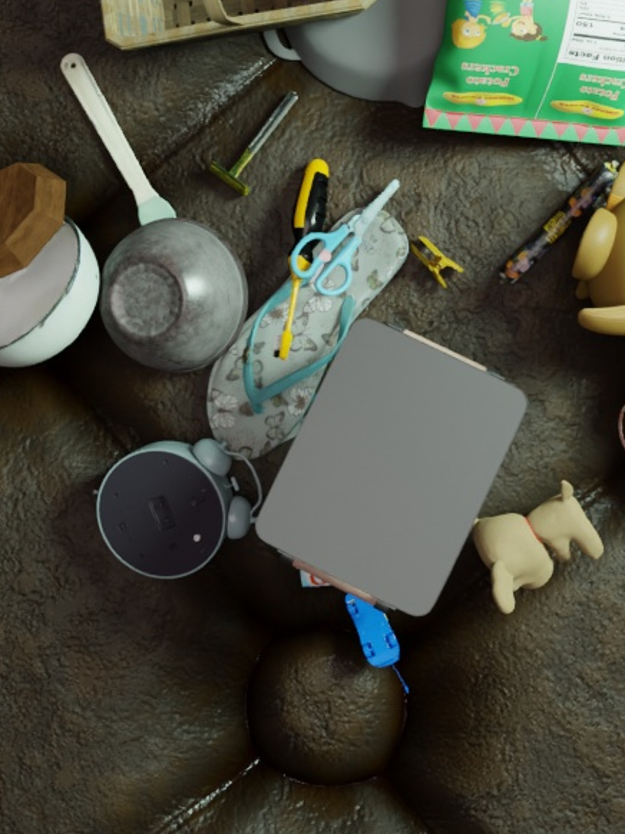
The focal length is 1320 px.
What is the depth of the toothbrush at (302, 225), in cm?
119.7
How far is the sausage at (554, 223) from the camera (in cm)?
120.9
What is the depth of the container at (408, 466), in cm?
113.8
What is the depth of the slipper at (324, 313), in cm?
120.8
